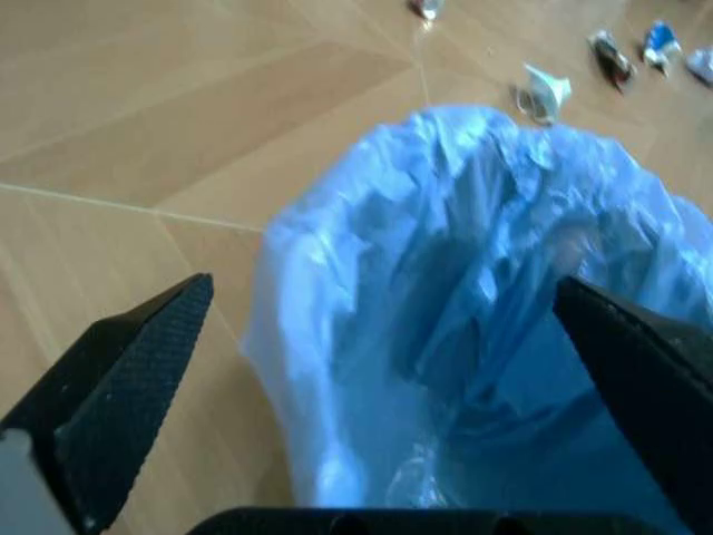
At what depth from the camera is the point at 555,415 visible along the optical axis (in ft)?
0.89

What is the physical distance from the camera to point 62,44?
0.54 meters

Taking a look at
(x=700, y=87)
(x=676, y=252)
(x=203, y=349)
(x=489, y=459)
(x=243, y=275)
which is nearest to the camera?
(x=676, y=252)

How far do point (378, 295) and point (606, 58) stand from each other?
3.537ft

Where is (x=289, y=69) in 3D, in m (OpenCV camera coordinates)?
(-0.116, -0.265, 0.639)

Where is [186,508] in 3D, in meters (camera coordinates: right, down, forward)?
(-0.147, 0.159, 0.312)

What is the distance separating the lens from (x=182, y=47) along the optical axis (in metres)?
0.60

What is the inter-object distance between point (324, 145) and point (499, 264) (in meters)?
0.39

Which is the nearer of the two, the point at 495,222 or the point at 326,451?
the point at 326,451

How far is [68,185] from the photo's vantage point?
43.1 centimetres

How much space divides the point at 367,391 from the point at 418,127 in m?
0.19

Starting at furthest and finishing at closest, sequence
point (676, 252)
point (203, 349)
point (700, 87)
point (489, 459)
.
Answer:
point (700, 87) > point (203, 349) > point (489, 459) > point (676, 252)

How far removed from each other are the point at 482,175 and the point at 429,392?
19.8 centimetres

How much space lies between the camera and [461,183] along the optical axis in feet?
0.71

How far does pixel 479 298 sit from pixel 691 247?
0.12m

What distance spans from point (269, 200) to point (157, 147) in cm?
16.3

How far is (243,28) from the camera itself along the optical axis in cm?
66.9

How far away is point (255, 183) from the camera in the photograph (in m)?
0.50

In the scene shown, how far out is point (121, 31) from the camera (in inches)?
23.02

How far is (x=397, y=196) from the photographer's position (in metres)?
0.19

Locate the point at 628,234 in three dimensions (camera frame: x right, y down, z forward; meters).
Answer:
(0.164, -0.015, 0.212)

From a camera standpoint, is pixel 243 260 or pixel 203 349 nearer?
pixel 203 349

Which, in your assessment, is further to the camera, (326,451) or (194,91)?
(194,91)
